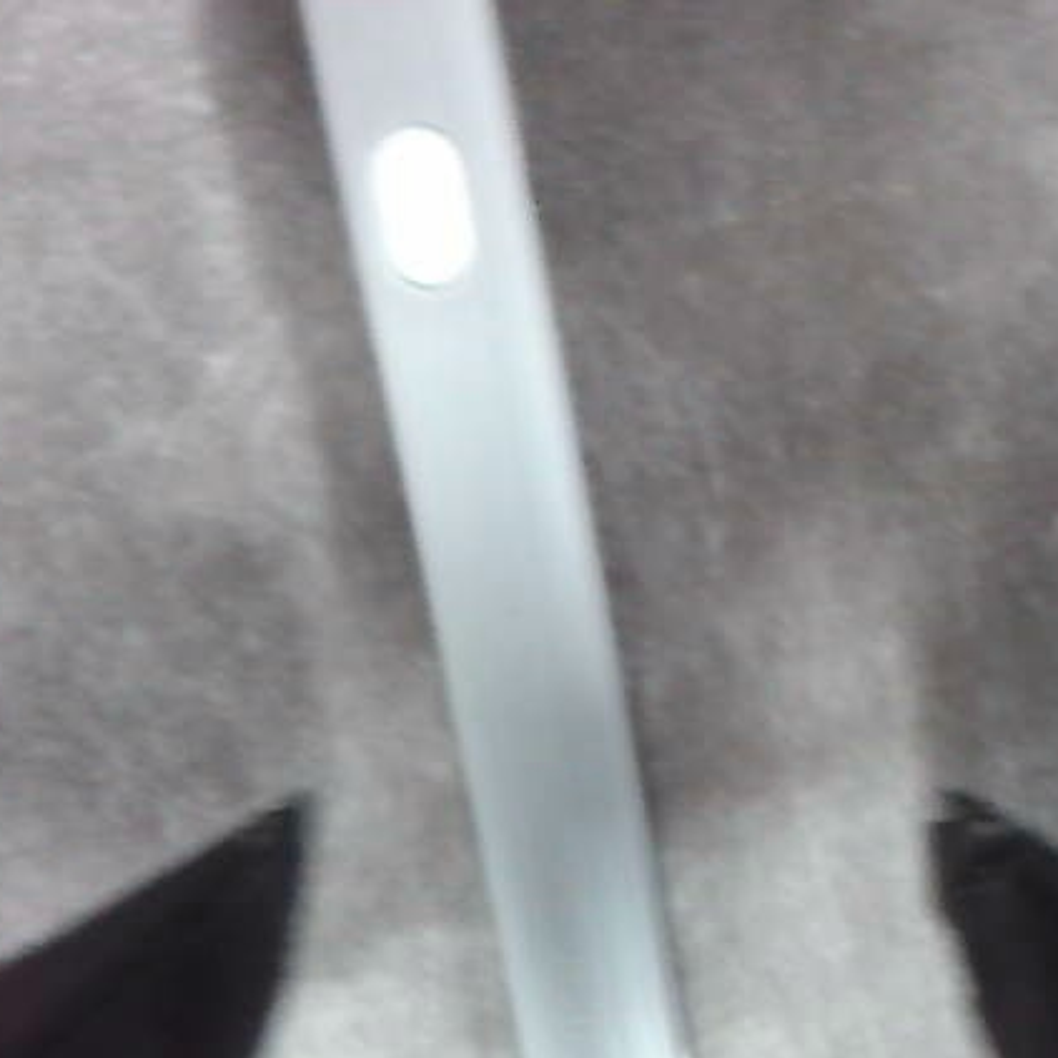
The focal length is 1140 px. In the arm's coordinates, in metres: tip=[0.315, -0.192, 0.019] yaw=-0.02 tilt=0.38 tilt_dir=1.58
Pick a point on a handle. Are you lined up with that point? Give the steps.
Handle: pixel (517, 655)
Spot straight below the gripper: (622, 833)
Gap right in the picture ≈ -0.011 m
Gap up in the picture ≈ 0.021 m
Picture right, in the arm's axes = (cos(yaw), sin(yaw)) = (cos(-0.02), sin(-0.02)) = (1.000, -0.020)
Picture up, in the arm's axes = (-sin(yaw), cos(yaw)) = (0.020, 1.000)
Move = gap right * picture right + gap up * picture up = -0.011 * (1.000, -0.020) + 0.021 * (0.020, 1.000) = (-0.011, 0.021) m
Goal = tip + move = (0.315, -0.192) + (-0.011, 0.021) = (0.304, -0.171) m
Distance to move = sqrt((-0.011)^2 + 0.021^2) = 0.024 m
Lined up (within 0.02 m)? 0.024 >= 0.02, so no
